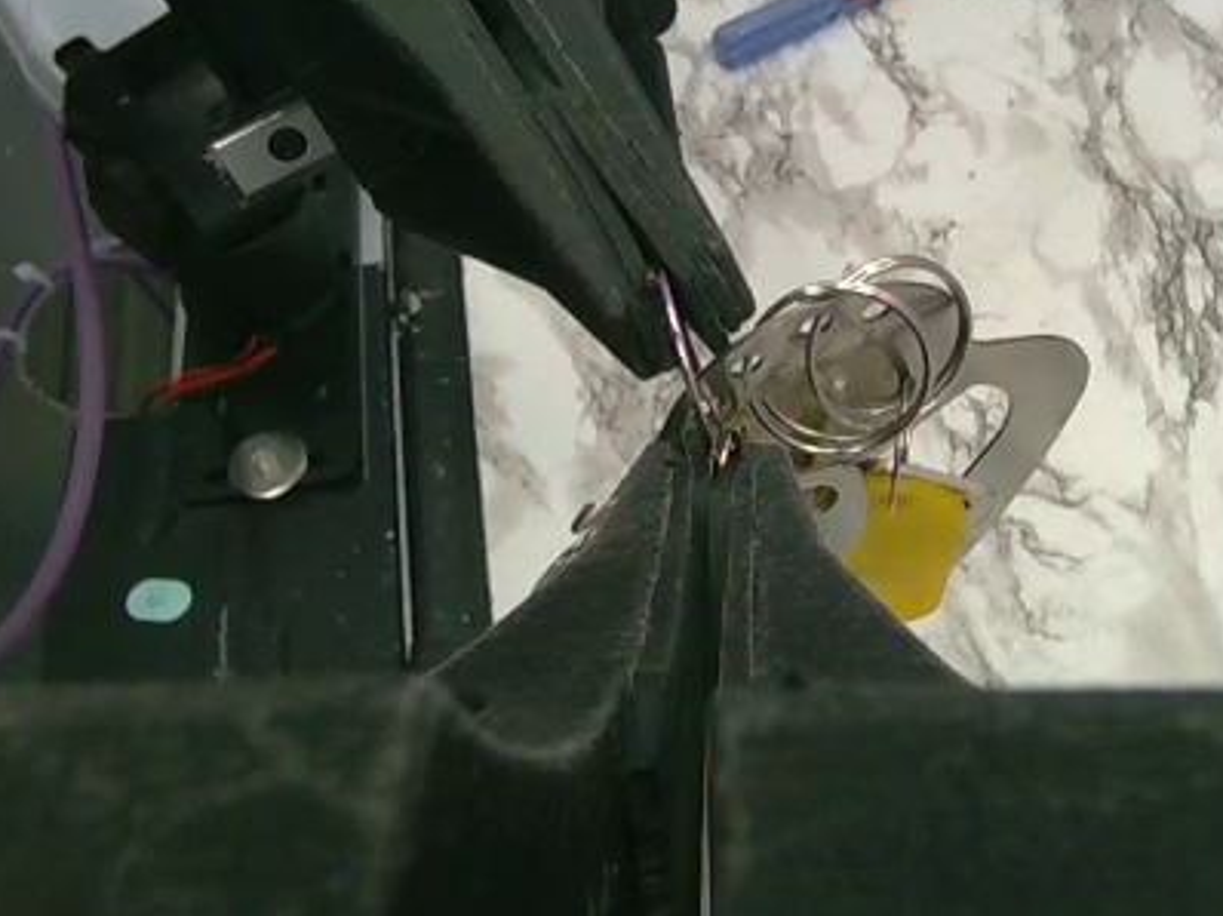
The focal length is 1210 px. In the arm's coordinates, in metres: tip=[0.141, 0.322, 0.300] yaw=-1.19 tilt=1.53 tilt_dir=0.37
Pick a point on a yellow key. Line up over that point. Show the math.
Yellow key: at (908, 551)
Spot straight below the gripper: (730, 474)
Offset right in the picture ≈ 0.023 m
Offset up in the picture ≈ -0.001 m
Picture right, in the arm's axes = (cos(yaw), sin(yaw)) = (cos(-1.19), sin(-1.19)) = (0.372, -0.928)
Picture up, in the arm's axes = (-sin(yaw), cos(yaw)) = (0.928, 0.372)
Move = offset right × picture right + offset up × picture up = 0.023 × (0.372, -0.928) + (-0.001) × (0.928, 0.372) = (0.008, -0.022) m
Goal = tip + move = (0.141, 0.322) + (0.008, -0.022) = (0.149, 0.300) m
Distance to move = √(0.008² + (-0.022)²) = 0.023 m
Lined up already (within 0.02 m)? 0.023 ≥ 0.02, so no
